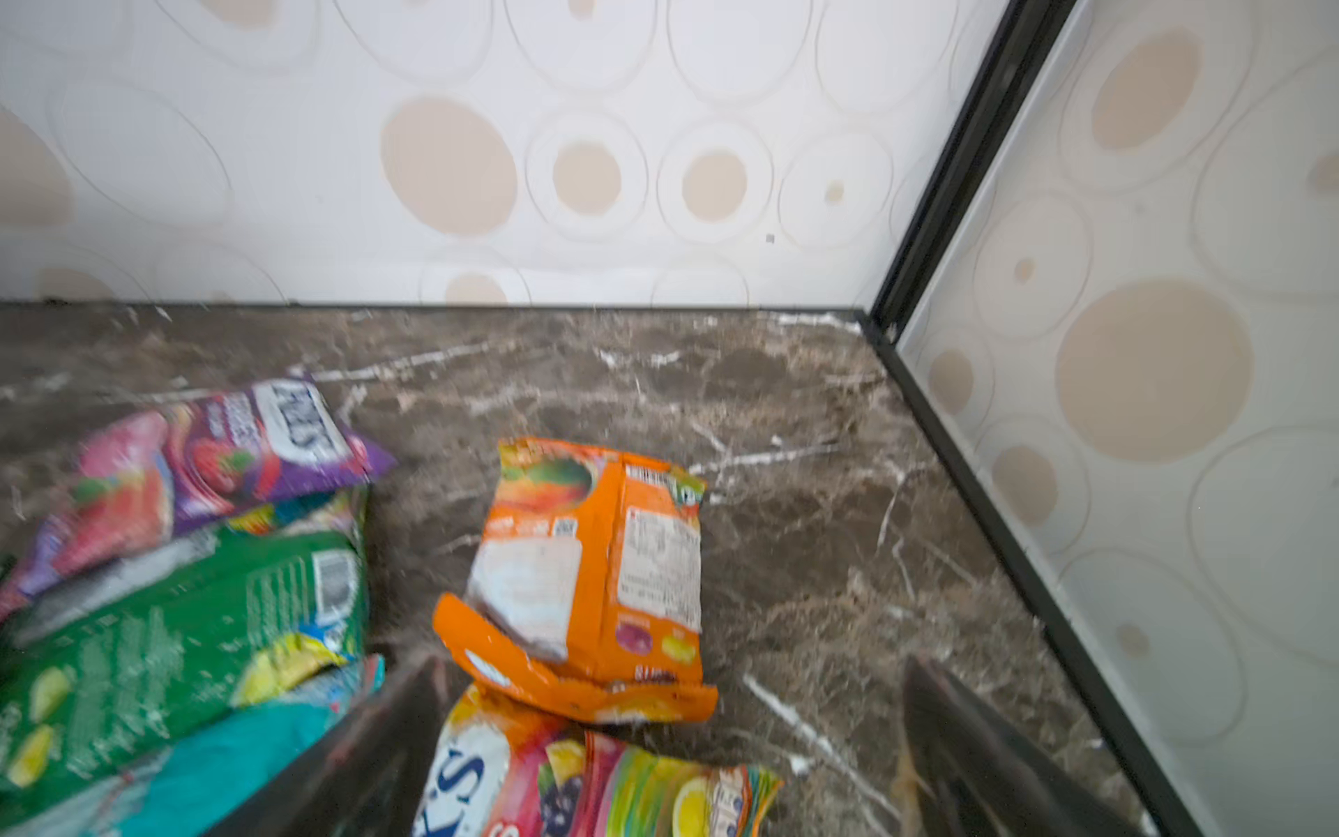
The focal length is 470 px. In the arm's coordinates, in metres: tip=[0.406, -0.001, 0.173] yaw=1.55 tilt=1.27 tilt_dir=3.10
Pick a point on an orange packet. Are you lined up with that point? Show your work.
Orange packet: pixel (593, 572)
Where the gripper would land if it went straight down: (642, 797)
Offset right in the picture ≈ -0.026 m
Offset up in the picture ≈ 0.079 m
Picture right, in the arm's axes = (cos(yaw), sin(yaw)) = (cos(1.55), sin(1.55)) = (0.021, 1.000)
Picture up, in the arm's axes = (-sin(yaw), cos(yaw)) = (-1.000, 0.021)
Move = offset right × picture right + offset up × picture up = -0.026 × (0.021, 1.000) + 0.079 × (-1.000, 0.021) = (-0.080, -0.024) m
New position = tip + move = (0.406, -0.001) + (-0.080, -0.024) = (0.326, -0.025) m
Length of the move = √((-0.080)² + (-0.024)²) = 0.084 m
Lined up (within 0.02 m)? 0.084 ≥ 0.02, so no
